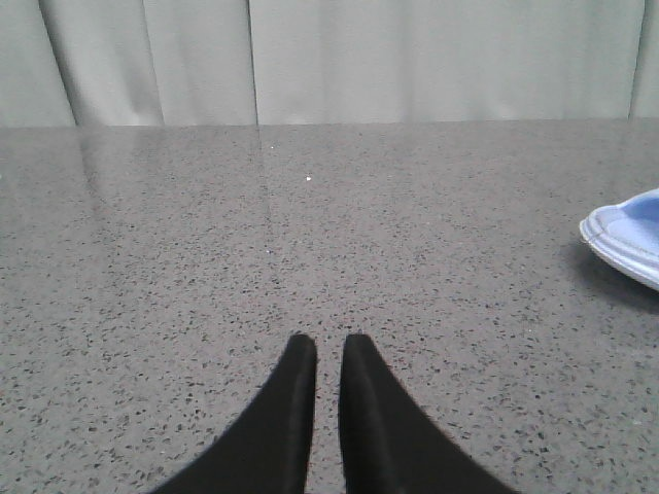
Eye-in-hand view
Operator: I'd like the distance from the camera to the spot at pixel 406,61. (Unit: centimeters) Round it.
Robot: The spot at pixel 406,61 sits about 59 cm away.
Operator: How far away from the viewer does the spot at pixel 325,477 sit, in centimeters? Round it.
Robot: Estimated at 18 cm.
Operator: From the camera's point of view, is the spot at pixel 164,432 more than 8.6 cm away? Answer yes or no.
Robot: Yes.
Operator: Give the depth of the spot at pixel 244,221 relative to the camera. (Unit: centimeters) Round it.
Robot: It's 38 cm away.
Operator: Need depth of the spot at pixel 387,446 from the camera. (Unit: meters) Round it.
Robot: Roughly 0.07 m from the viewpoint.
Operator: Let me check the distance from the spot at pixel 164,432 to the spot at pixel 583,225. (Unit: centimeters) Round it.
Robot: About 24 cm, straight-line.
